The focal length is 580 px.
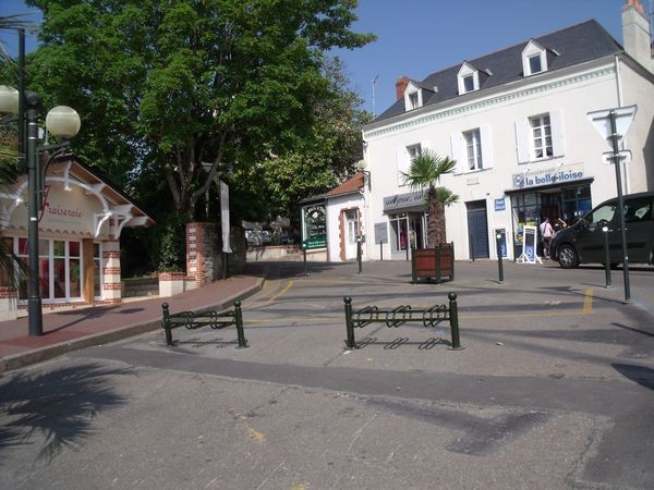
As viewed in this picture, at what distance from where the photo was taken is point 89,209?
50.2ft

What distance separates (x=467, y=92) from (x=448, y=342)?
69.8 ft

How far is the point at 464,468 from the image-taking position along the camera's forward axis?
386cm

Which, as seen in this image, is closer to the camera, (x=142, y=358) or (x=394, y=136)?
(x=142, y=358)

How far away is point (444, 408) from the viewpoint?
5.11 m

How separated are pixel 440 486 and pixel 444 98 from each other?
26.4 meters

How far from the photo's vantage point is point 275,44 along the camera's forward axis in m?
17.1

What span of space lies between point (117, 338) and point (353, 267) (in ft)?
48.9

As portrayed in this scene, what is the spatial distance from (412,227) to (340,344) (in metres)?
21.5

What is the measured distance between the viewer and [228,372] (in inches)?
275

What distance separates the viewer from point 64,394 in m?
6.33

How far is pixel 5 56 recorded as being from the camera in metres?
3.66

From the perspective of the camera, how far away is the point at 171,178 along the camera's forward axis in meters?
19.5

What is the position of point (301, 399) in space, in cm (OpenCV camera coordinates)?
(-25, 152, 568)

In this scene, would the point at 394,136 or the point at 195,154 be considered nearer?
the point at 195,154

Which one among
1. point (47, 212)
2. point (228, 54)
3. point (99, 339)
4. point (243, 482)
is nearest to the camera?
point (243, 482)

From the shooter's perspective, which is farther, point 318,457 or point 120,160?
point 120,160

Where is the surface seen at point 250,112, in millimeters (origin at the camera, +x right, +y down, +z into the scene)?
(-2074, -3575, 15578)

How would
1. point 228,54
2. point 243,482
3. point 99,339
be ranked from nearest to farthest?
1. point 243,482
2. point 99,339
3. point 228,54

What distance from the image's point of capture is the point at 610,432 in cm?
432

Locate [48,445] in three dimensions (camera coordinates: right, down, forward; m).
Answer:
(-2.34, 1.69, 4.86)

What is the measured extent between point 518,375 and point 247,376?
3.02m

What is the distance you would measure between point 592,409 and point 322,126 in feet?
100
